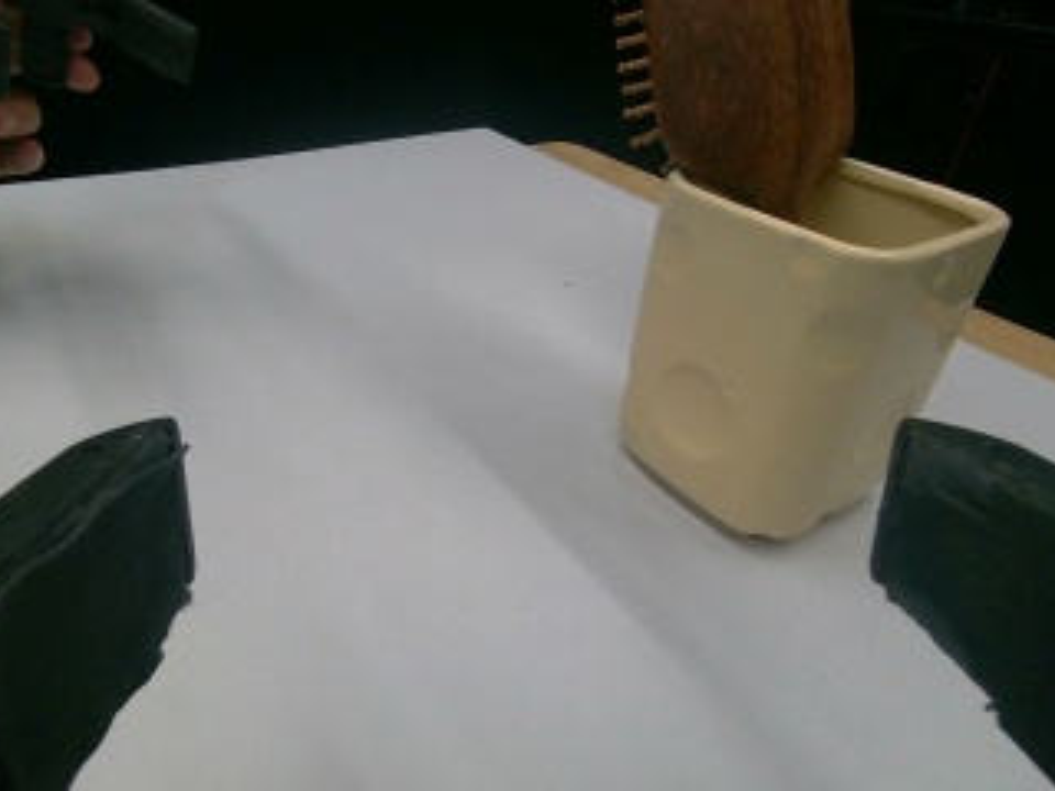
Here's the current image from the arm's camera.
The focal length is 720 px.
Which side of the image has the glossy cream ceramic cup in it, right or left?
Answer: right
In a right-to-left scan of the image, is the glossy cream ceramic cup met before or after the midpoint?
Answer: before
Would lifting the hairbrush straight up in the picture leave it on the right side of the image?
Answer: yes
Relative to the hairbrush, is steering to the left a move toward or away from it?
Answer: away from
